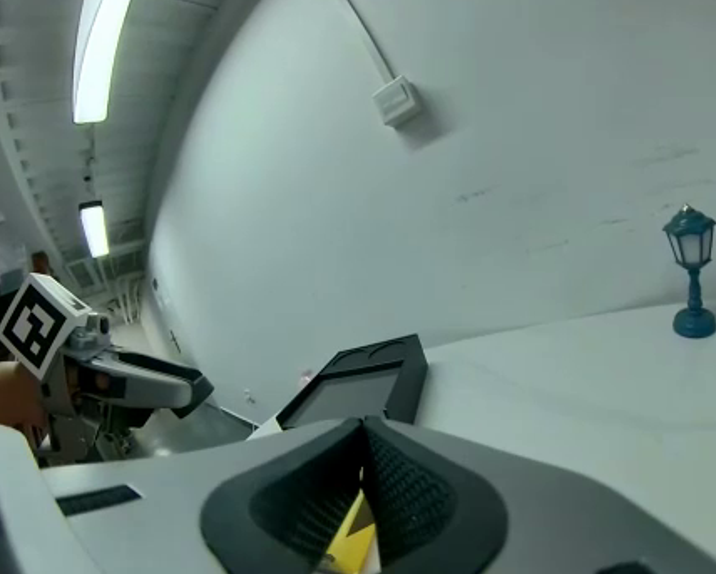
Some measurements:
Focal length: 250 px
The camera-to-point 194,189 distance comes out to 52.2 inches.
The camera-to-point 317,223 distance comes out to 31.2 inches.
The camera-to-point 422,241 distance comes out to 23.6 inches.
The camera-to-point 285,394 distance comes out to 49.5 inches.
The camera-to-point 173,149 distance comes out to 57.2 inches.
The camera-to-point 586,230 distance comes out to 14.9 inches.
